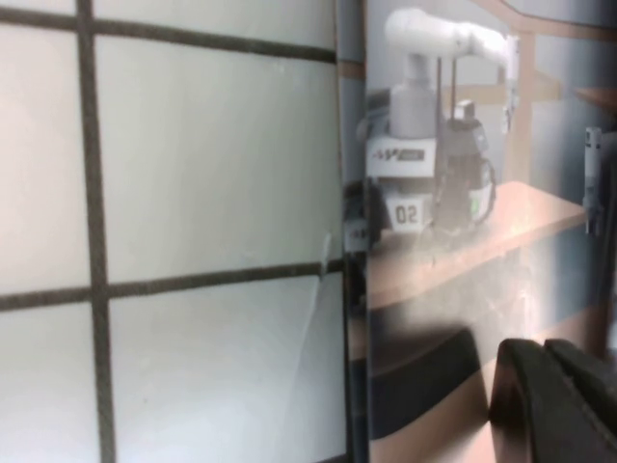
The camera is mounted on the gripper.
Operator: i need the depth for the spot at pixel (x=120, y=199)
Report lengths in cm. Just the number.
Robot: 11.7
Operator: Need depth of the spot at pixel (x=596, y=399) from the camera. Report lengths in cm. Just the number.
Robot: 8.8
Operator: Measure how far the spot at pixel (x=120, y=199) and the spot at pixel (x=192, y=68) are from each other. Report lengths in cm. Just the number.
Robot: 3.1
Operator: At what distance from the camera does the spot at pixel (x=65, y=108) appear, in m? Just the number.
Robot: 0.111
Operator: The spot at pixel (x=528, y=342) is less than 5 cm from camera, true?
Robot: No.
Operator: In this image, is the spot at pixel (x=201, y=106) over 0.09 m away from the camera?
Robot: Yes.
